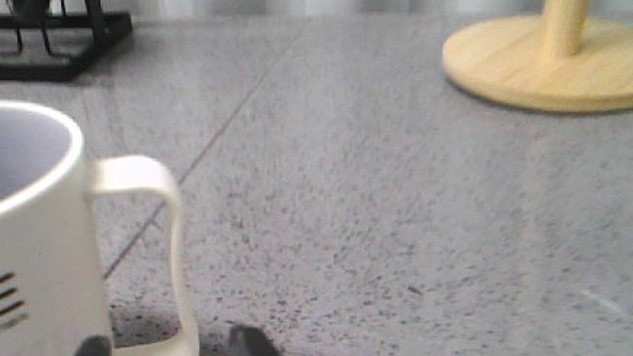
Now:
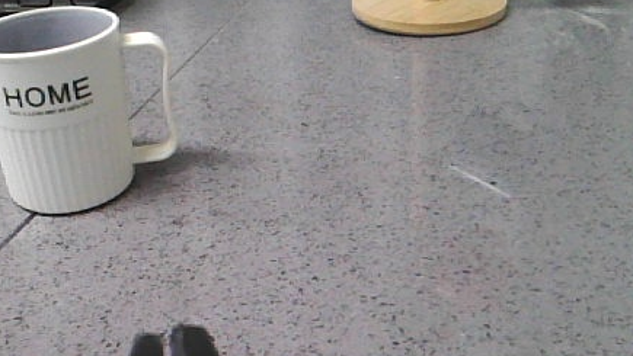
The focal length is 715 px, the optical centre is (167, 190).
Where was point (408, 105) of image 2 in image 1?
[588, 250]
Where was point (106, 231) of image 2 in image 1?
out of view
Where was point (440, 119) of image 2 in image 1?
out of view
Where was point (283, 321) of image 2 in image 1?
out of view
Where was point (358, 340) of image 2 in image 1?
out of view
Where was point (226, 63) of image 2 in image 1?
[265, 150]
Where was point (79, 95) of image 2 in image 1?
out of view
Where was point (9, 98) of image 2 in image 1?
out of view
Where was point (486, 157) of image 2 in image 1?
out of view
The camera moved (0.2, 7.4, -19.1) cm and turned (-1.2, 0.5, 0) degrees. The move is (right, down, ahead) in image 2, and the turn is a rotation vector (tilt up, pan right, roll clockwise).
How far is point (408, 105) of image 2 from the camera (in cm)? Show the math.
In image 1: (588, 250)
Lens distortion: small
Without the rotation = (588, 250) rotated by (1.2, -0.5, 0) degrees = (579, 235)
Parallax in x = 579 − 408 = 171 px
Pixels from centre = 579 − 167 = 412 px
Depth = (focal length × move right − pixels from centre × move ahead) ÷ parallax = (715 × 0.2 − 412 × (-19.1)) ÷ 171 = (143 − (-7869.2)) ÷ 171 = 8012.2 ÷ 171 = 46.9 cm
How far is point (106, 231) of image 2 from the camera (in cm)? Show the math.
In image 1: out of view, so can't triangulate
Depth ≈ 38.1 cm
